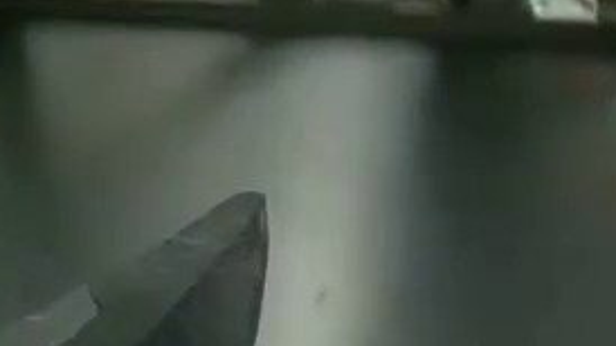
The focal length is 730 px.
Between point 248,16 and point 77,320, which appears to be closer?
point 77,320

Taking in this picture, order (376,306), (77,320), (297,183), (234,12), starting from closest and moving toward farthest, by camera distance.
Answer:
(77,320) → (376,306) → (297,183) → (234,12)

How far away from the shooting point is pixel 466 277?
0.338 metres

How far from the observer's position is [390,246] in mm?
355

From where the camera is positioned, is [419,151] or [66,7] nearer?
[419,151]

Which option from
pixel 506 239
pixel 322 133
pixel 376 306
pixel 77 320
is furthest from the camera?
pixel 322 133

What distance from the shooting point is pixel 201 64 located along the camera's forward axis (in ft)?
1.599

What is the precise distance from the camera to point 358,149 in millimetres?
414

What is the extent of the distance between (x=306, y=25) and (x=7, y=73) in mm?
194

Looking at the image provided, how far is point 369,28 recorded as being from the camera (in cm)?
51.4

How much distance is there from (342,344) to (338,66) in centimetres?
22.3

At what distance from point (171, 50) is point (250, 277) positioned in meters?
0.420

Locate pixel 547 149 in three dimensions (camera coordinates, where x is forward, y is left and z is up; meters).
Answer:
(0.410, -0.139, 0.014)

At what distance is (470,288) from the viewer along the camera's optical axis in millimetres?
332

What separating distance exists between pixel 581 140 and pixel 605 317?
133mm

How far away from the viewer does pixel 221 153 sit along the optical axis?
1.355ft

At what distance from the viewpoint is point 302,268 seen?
13.61 inches

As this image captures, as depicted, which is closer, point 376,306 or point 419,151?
point 376,306

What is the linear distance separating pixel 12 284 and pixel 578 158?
0.966 ft

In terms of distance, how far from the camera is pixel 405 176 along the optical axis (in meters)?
0.395

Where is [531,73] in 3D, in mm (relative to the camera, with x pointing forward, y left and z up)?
(474, -151, 67)

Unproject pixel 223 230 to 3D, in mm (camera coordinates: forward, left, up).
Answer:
(94, 10, -7)

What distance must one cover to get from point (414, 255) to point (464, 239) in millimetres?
27
